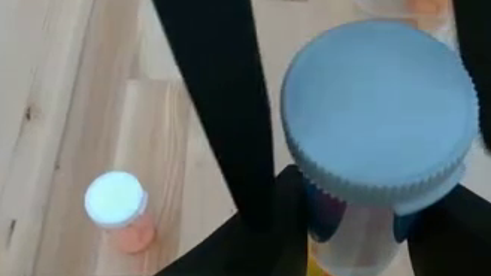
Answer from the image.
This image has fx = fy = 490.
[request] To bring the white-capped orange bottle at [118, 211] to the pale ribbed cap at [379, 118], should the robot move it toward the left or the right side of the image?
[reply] right
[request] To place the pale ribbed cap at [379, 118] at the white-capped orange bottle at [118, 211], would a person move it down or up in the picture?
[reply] down
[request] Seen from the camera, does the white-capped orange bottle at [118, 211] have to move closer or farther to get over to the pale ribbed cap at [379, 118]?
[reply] closer
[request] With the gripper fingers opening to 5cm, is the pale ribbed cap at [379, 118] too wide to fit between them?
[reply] no
